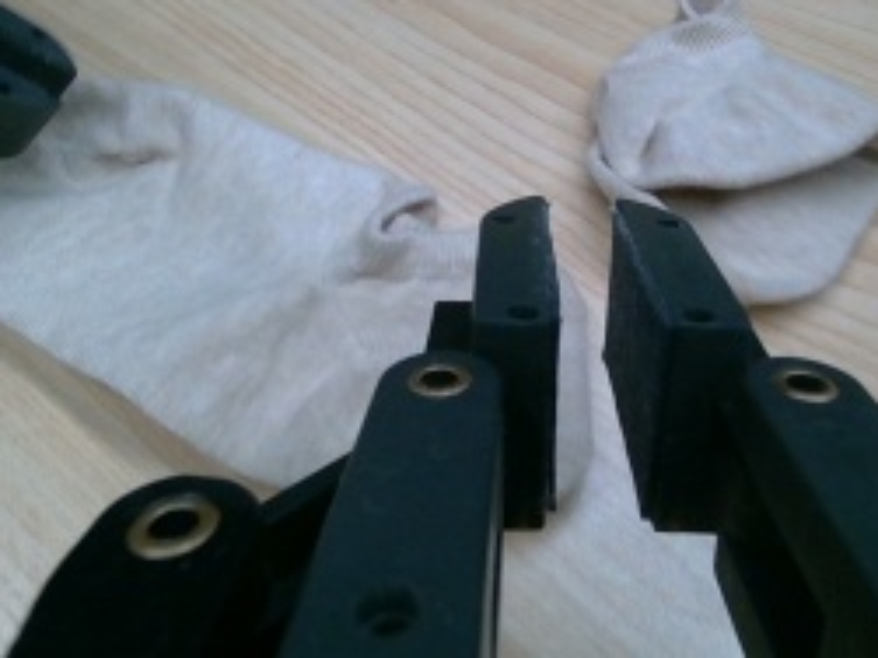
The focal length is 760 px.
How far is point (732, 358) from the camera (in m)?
0.07
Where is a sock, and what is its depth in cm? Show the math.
Pixel: (743, 141)
Opposite edges: (622, 59), (857, 236)
Span in pixels = √((857 − 622)² + (236 − 59)²) = 294 px
Real span ≈ 8.1 cm
Depth = focal length × real span / span in pixels = 760 × 8.1 / 294 = 20.9 cm
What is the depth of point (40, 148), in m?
0.20
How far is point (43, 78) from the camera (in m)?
0.18
